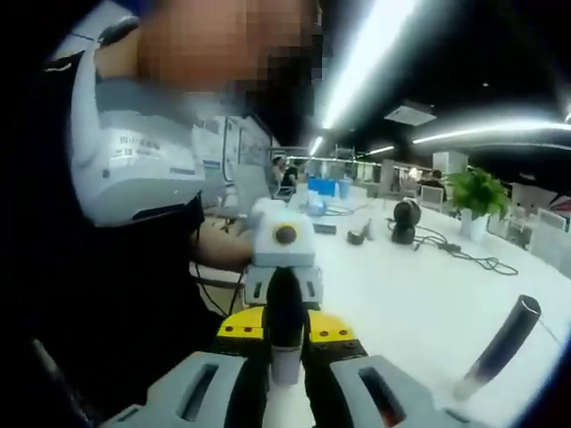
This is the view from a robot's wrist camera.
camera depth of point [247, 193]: 123.5 cm.
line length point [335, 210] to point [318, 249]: 52.3 cm.
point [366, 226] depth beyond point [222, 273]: 11.4 cm.
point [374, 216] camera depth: 89.4 cm.
